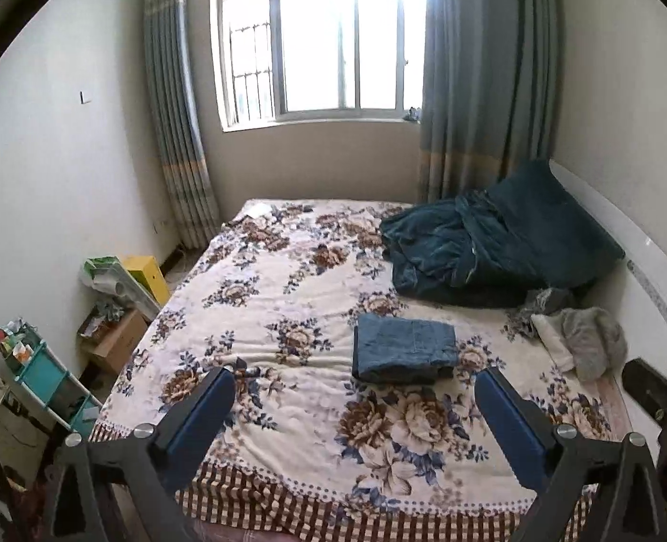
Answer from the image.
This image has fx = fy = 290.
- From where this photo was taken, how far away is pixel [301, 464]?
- 600 millimetres
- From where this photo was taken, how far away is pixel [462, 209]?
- 1208 millimetres
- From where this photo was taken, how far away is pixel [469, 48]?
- 1171 millimetres
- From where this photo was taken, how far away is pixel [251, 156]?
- 1889 millimetres
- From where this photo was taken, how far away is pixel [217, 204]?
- 2172 millimetres
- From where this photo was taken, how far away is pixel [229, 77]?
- 1703 millimetres
